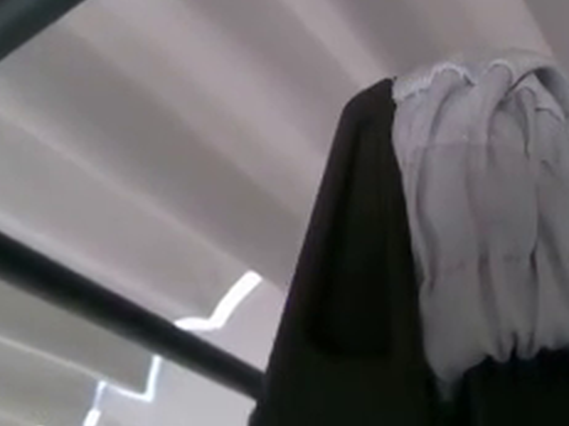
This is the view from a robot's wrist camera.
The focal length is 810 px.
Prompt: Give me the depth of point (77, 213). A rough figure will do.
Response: Approximately 1.3 m

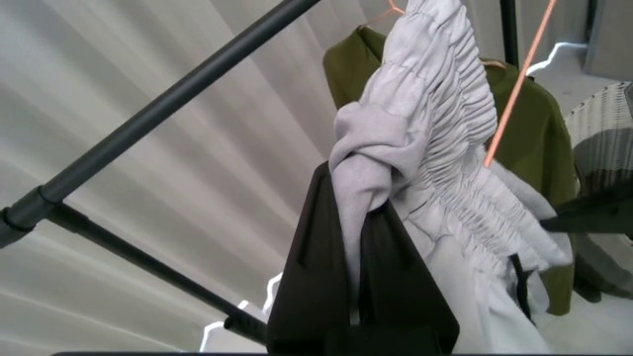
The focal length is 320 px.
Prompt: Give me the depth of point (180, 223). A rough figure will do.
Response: Approximately 1.2 m

